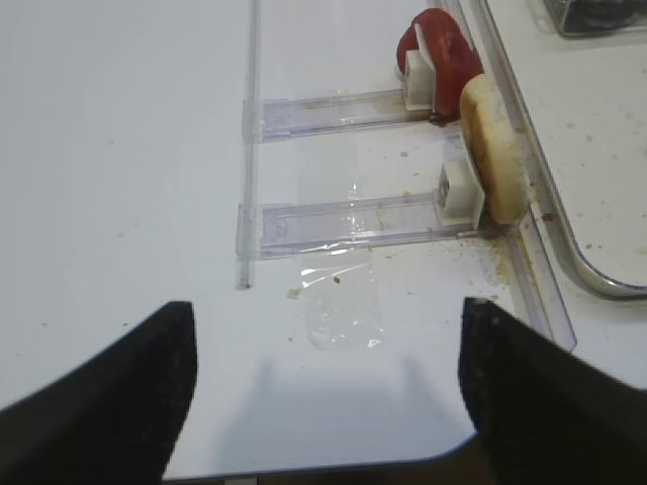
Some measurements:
The side-to-side move that centers the gripper on the tomato slice at (457,63) is 8.9 centimeters right.
The approach-axis offset between the TCP and the tomato slice at (457,63) is 24.0 centimeters.
